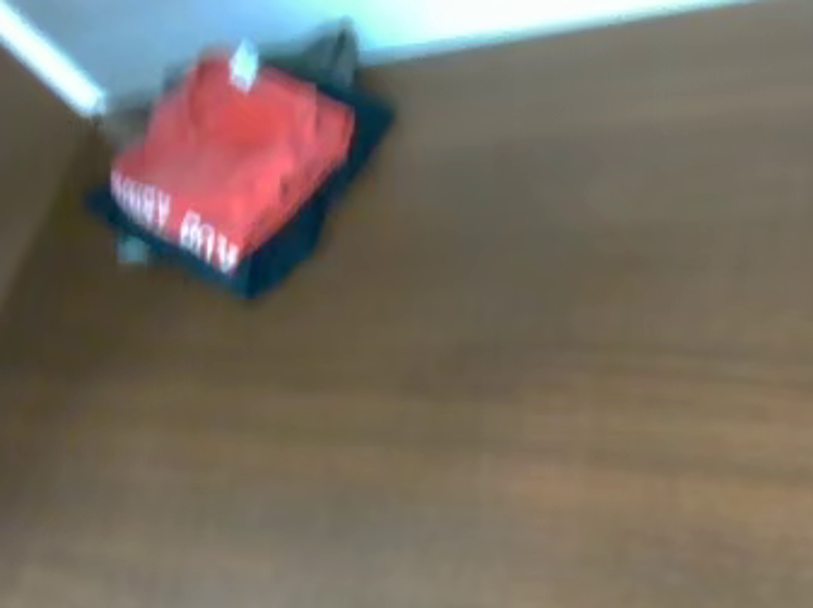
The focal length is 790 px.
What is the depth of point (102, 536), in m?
0.753
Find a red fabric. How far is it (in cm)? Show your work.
Position in the image: (237, 150)
Edge pixels: (159, 232), (298, 81)
Span in pixels = √((298 − 159)² + (232 − 81)²) = 205 px
Physical span ≈ 20.7 cm
Distance from the camera = focal length × physical span ÷ span in pixels = 790 × 20.7 ÷ 205 = 79.8 cm
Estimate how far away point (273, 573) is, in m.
0.658
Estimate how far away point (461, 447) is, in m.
0.638
